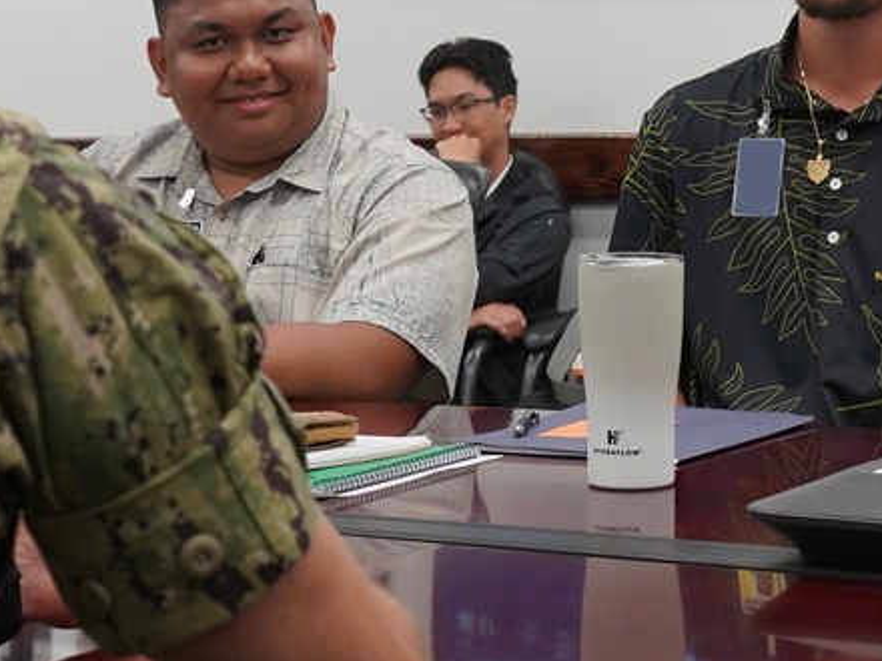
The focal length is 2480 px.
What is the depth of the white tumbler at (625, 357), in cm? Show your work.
Edges: (632, 253), (632, 491)
Actual size ≈ 20.5 cm
Size in pixels = 491 - 253 = 238 px
Distance = focal length · actual size / size in pixels = 2480 · 20.5 / 238 = 213.6 cm
